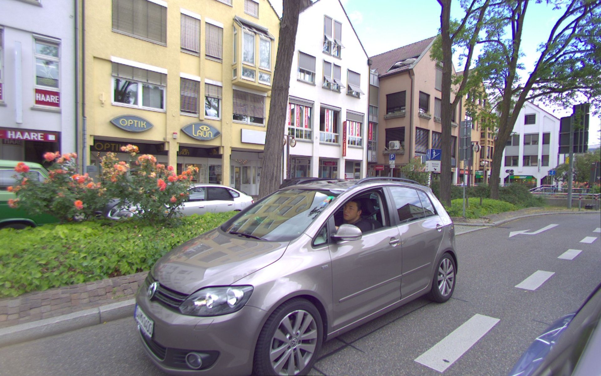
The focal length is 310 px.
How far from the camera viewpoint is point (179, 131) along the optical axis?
17.0 m

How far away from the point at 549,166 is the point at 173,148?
185 ft

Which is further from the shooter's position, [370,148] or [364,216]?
[370,148]

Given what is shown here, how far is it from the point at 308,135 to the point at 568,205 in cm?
1744

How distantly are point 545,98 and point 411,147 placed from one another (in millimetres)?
10890

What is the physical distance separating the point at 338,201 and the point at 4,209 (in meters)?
7.16

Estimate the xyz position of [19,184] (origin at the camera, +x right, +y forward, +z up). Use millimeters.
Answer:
(-4579, 5132, 6)

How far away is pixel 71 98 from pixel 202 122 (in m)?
6.07

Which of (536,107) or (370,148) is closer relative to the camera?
(370,148)

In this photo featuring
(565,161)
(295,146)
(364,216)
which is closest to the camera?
(364,216)

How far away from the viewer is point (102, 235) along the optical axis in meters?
4.87

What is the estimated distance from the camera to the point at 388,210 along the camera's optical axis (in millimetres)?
3529

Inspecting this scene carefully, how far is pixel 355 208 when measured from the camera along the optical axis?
11.7 feet

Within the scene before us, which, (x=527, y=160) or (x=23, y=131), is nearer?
(x=23, y=131)

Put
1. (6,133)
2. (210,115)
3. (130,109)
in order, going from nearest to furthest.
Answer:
(6,133)
(130,109)
(210,115)

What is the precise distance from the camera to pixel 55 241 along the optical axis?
4.51 m

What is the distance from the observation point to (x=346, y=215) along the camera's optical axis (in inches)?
149

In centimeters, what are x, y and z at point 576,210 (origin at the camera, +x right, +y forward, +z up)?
(1560, 1734, -137)

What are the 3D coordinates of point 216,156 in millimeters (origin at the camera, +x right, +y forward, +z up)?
(-5433, 21074, 1795)

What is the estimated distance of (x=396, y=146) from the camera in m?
29.5

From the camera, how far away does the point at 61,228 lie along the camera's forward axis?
4795 millimetres

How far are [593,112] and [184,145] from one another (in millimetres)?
25057

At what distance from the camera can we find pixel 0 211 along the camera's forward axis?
6.30 meters
